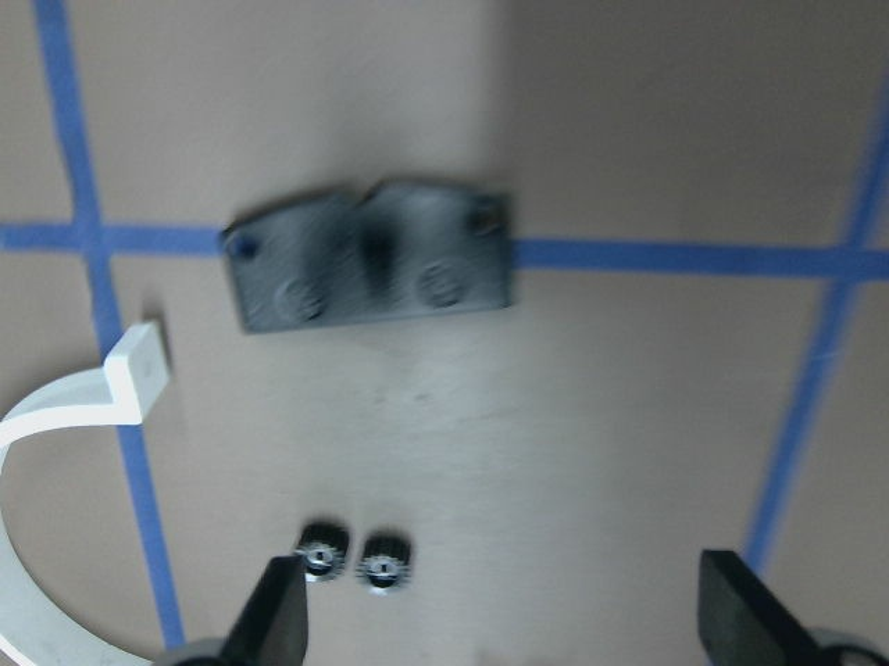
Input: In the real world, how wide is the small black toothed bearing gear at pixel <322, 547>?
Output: 0.7 in
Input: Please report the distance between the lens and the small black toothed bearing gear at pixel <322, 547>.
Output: 9.9 in
